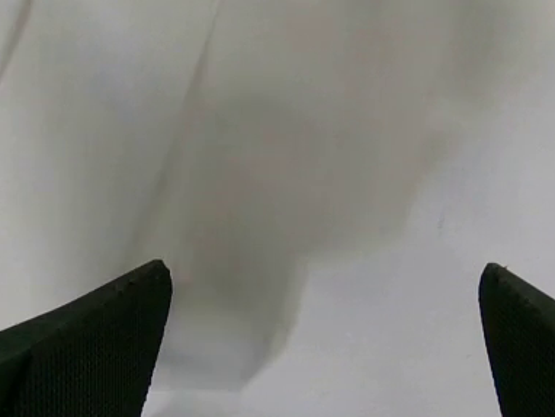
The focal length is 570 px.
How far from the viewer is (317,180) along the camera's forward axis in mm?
231

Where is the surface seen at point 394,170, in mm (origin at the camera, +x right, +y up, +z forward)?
(48, 16, 231)

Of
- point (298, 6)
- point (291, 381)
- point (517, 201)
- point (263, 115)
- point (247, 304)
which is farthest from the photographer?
point (291, 381)

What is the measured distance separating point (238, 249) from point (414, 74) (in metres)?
0.105

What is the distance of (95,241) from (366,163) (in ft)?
0.374

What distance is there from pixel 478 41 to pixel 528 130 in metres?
0.050

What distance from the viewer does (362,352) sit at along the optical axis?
1.027ft

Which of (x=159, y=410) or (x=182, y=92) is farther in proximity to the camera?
(x=159, y=410)

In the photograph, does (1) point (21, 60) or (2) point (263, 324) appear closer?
(1) point (21, 60)

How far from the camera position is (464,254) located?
0.270m

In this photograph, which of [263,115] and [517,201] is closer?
[263,115]

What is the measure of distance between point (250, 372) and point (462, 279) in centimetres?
12.4

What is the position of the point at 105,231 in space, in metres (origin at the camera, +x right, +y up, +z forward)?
(-0.068, -0.009, 0.237)

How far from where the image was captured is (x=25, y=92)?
193 millimetres

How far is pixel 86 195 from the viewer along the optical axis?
0.224 m

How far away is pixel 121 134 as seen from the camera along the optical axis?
20.6cm

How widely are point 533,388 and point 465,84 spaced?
13.5 centimetres

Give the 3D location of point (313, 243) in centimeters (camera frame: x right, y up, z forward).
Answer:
(1.6, -1.5, 25.4)

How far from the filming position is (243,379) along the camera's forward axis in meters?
0.317

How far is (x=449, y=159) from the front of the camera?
9.05 inches

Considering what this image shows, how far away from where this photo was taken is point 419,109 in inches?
8.37

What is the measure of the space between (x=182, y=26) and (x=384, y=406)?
269mm

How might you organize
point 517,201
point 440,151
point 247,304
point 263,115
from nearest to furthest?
point 263,115 → point 440,151 → point 517,201 → point 247,304
